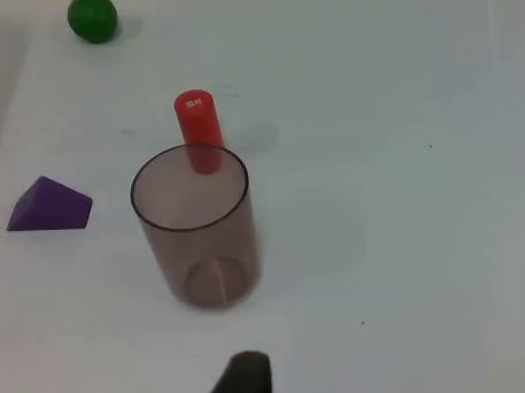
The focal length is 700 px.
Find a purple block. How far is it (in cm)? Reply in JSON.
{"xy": [48, 207], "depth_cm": 50.3}
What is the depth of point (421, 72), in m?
0.611
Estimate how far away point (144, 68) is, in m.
0.642
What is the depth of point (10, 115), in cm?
60.9
